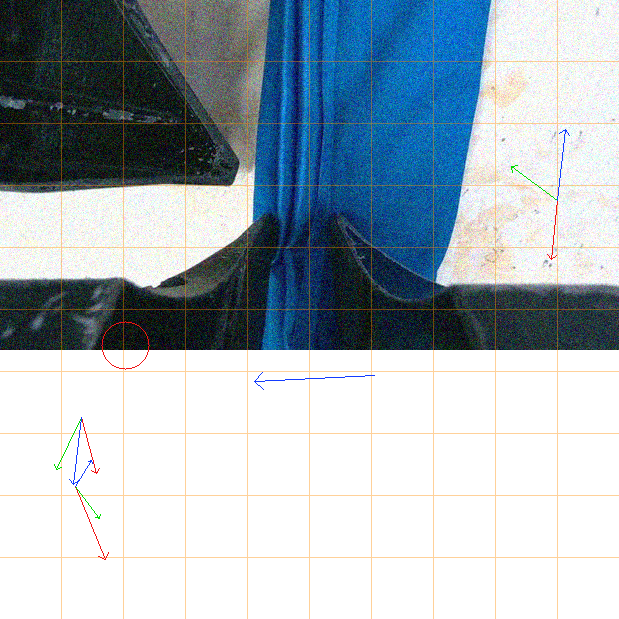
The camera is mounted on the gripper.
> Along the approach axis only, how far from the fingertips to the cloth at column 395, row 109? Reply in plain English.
The cloth at column 395, row 109: 35 mm.
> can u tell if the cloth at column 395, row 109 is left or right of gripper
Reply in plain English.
Right.
